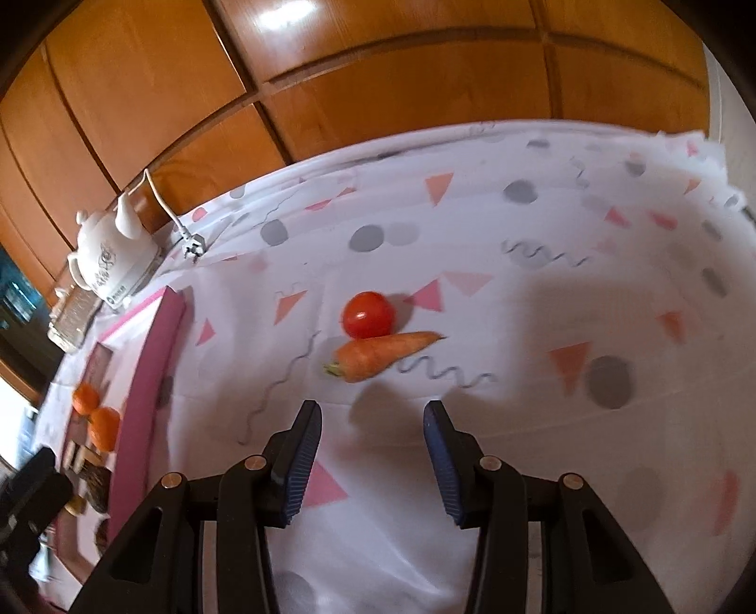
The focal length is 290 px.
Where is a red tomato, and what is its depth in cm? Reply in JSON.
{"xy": [368, 314], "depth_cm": 15.4}
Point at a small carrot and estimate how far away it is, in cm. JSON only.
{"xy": [360, 359], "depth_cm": 14.4}
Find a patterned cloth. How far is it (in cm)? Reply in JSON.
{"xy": [581, 265], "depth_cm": 15.2}
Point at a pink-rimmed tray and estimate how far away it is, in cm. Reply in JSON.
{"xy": [127, 363], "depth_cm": 23.9}
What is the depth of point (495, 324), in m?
0.15
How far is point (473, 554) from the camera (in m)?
0.09
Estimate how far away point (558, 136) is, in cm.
24.0
